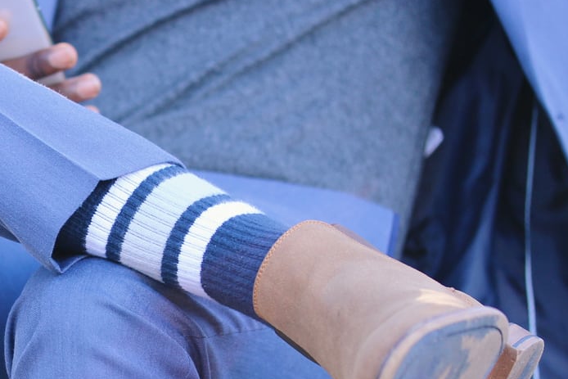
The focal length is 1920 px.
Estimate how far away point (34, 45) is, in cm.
179.8
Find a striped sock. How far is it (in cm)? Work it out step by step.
Pixel: (175, 232)
Opposite edges: (74, 212), (265, 254)
Size in the image = sqrt((265 - 74)**2 + (254 - 212)**2) = 196 px
True size ~ 13.4 cm
Distance from the camera = focal length * true size / size in the image = 1920 * 13.4 / 196 = 131.3 cm
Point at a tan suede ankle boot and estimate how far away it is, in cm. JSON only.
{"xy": [385, 343], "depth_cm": 118.9}
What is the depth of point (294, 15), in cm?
178.0
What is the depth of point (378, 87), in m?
1.794
